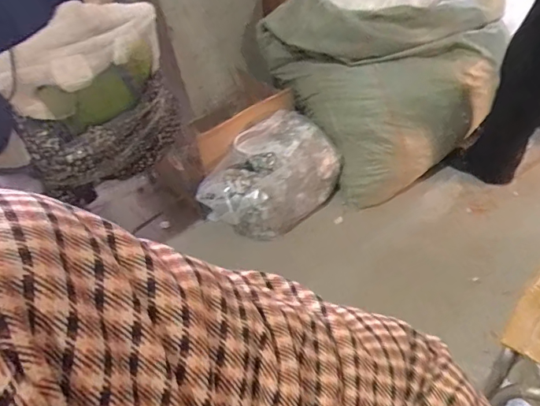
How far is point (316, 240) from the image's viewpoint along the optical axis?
1414 millimetres

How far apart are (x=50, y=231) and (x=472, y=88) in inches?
57.62

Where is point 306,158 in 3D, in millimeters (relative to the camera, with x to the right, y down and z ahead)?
(114, -136, 1391)

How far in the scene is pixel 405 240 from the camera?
1369 millimetres

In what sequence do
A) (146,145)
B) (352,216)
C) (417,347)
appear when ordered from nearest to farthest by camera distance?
(417,347) → (146,145) → (352,216)

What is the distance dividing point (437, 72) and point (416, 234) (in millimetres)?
492

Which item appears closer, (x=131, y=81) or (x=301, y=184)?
(x=131, y=81)

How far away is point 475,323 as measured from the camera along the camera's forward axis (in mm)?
1132

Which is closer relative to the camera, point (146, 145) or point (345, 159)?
point (146, 145)

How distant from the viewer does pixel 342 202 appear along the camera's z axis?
4.833 ft

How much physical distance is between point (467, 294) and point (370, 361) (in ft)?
3.552

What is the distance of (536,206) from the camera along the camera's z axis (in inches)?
53.04

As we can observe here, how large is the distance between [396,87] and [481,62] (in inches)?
10.89

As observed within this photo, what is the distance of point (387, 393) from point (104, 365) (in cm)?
15.2

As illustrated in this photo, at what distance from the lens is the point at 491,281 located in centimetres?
119.4

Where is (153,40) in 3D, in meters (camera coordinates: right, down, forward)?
(-0.261, -0.367, 1.050)

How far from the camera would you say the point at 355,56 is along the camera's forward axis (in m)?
1.340

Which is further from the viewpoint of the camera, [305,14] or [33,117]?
[305,14]

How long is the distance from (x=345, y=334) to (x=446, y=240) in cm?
120.7

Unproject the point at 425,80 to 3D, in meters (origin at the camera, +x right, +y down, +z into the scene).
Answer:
(0.467, -0.368, 1.334)

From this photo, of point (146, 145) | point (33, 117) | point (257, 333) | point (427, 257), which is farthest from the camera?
point (427, 257)

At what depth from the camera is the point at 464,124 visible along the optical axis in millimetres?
1471

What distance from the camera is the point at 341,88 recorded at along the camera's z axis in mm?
1418
